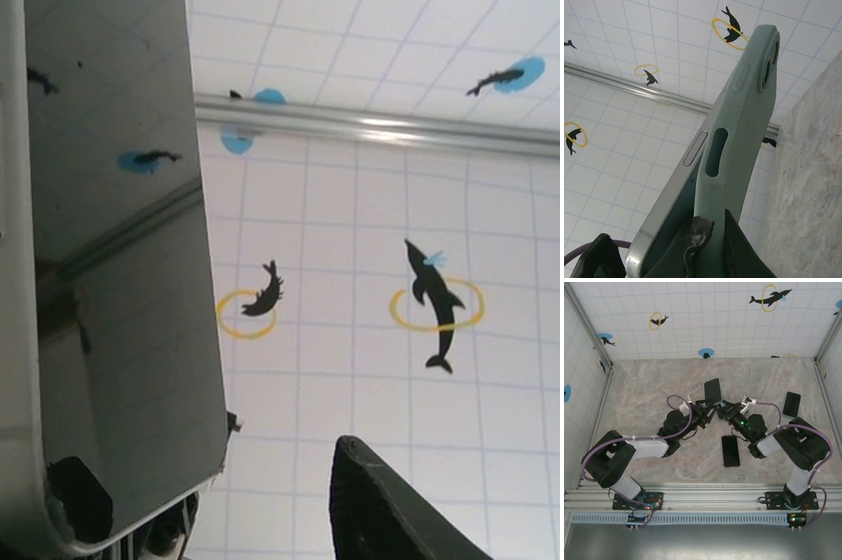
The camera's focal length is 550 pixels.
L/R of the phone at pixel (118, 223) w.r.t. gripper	left
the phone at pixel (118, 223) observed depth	4 inches
